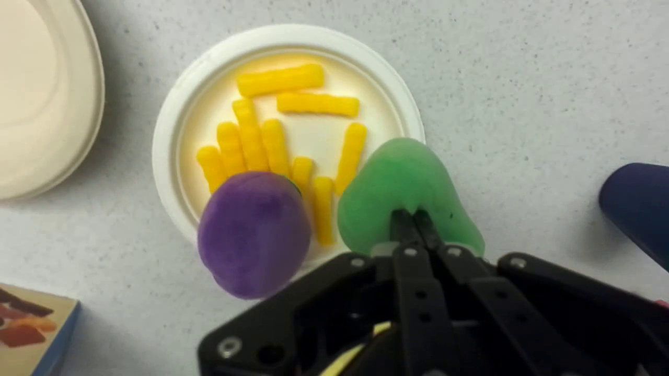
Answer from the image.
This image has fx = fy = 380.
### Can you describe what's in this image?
A black gripper reaches a smooth green object next to a purple one, on a white plate with yellow stick-shaped pieces, on a speckled pale surface.

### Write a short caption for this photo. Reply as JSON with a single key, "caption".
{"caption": "A robot gripper at a green toy beside a purple one on a plate of yellow sticks"}

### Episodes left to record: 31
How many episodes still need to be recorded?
31 episodes

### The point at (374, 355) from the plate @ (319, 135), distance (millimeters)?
188

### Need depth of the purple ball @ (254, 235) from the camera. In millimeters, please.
207

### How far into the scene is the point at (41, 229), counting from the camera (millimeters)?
259

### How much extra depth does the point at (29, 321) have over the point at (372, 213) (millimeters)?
83

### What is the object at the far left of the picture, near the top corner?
It is a round, off-white plate or shallow dish, partly cut off by the edge of the picture.

